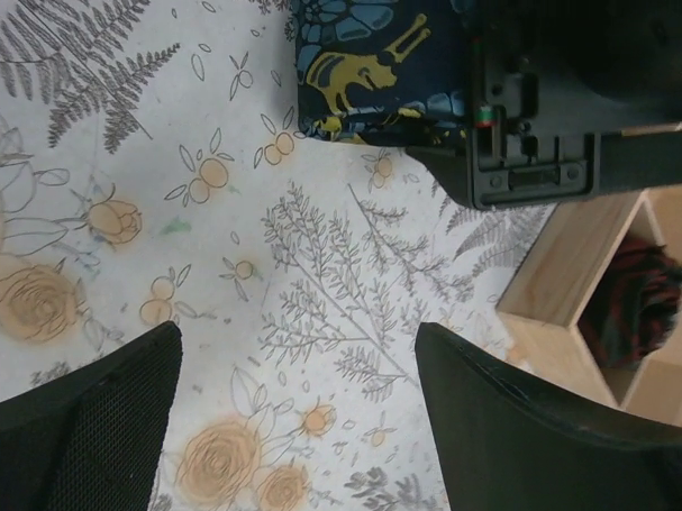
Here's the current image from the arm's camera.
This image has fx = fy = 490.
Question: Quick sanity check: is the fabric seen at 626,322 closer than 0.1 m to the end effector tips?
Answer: No

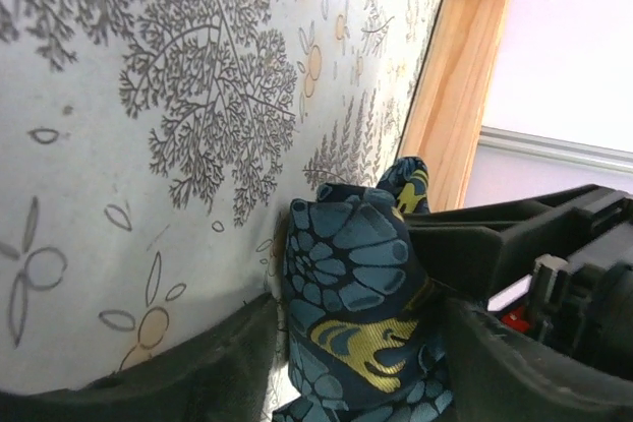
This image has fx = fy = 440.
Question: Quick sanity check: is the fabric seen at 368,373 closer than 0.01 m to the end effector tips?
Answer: No

